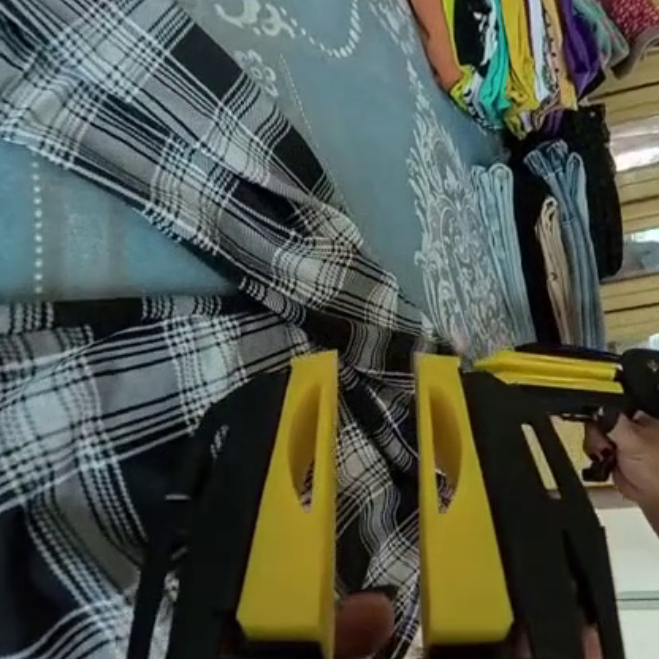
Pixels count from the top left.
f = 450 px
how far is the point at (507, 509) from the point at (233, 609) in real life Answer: Around 5.2 cm
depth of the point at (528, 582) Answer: Around 6.0 cm
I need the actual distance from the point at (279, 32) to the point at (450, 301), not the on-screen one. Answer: Around 33.0 cm
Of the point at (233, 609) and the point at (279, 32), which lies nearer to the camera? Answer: The point at (233, 609)
